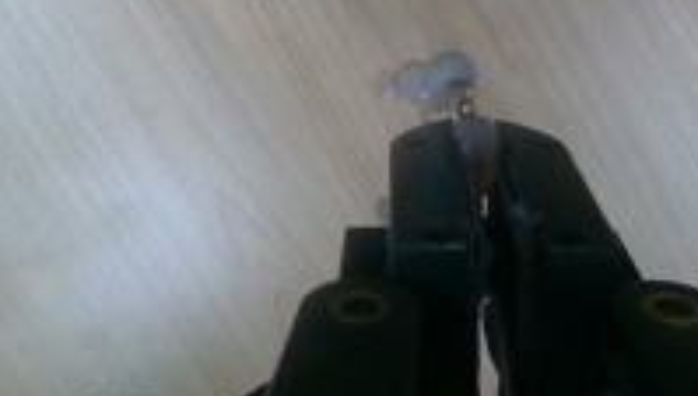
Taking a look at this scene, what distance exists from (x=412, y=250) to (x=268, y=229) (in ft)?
0.772

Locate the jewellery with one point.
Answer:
(429, 78)

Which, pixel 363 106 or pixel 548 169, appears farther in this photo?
pixel 363 106

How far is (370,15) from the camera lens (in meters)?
0.300

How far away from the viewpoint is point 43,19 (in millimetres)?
296

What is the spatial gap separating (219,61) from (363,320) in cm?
24.2

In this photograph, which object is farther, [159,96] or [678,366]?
[159,96]

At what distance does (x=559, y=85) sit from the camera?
30.8 centimetres

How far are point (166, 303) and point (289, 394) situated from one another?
26.2cm

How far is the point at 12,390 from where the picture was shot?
1.048 feet

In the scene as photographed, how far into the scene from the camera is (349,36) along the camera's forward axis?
0.988 ft

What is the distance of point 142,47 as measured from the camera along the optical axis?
299 millimetres

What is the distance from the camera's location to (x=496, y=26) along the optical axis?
302mm

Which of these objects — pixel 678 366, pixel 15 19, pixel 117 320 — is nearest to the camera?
pixel 678 366

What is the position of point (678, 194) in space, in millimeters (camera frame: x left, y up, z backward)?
(-141, 2, -318)

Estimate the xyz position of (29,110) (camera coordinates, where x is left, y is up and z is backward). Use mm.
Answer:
(123, 34, -302)

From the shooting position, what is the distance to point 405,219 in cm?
8.7
